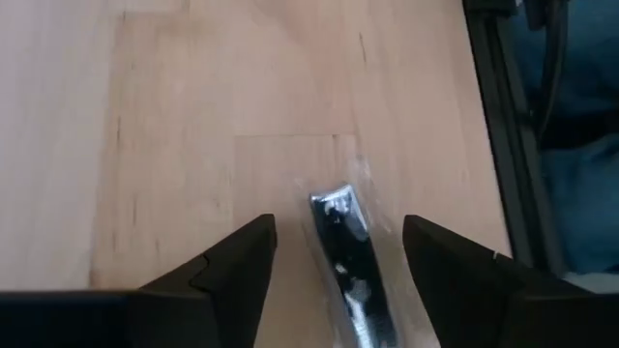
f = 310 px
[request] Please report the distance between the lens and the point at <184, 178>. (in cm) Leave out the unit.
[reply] 10.8
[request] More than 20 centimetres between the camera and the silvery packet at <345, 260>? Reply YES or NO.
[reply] NO.
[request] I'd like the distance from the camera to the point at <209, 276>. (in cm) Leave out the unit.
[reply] 6.5
